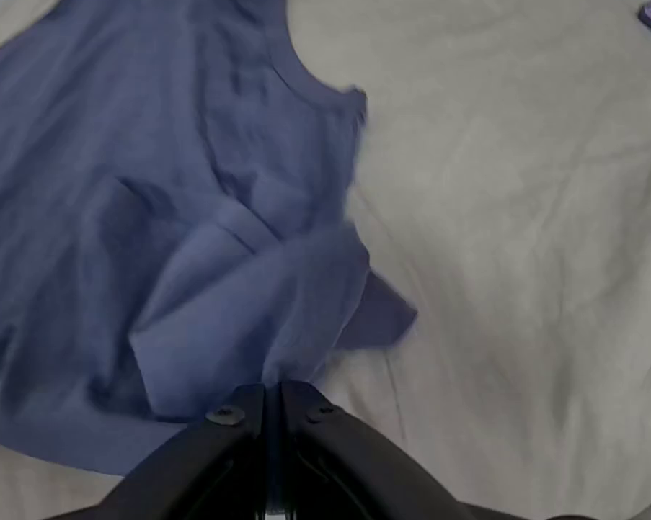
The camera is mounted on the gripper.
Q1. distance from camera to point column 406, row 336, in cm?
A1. 16.0

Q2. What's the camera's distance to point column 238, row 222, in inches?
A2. 7.1

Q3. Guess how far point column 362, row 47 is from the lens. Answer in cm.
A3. 23.6

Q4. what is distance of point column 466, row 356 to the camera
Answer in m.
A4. 0.155

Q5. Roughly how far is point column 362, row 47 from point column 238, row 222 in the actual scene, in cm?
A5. 14.5

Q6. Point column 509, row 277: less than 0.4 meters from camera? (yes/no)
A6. yes

